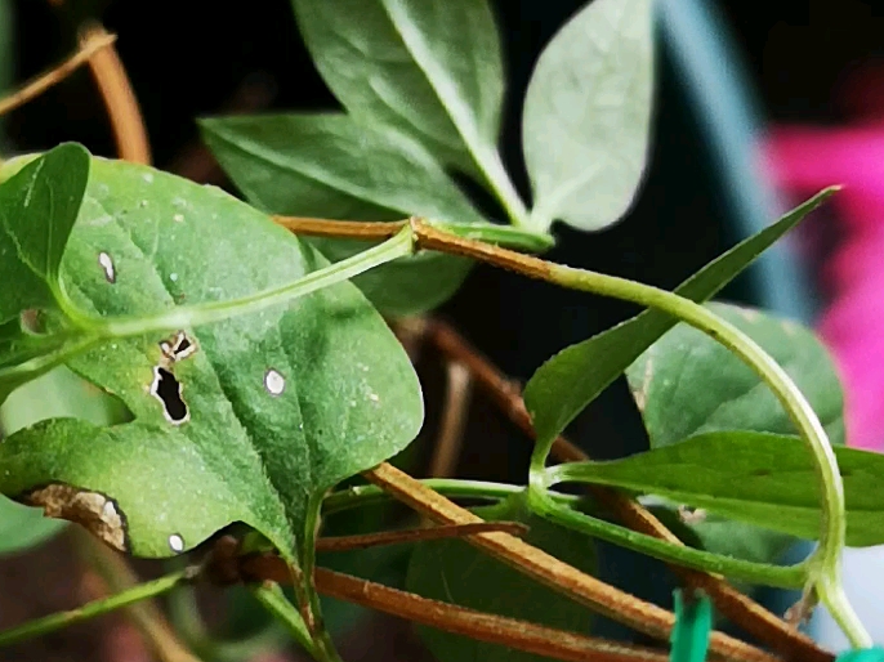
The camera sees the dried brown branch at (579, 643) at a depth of 7.6 inches.
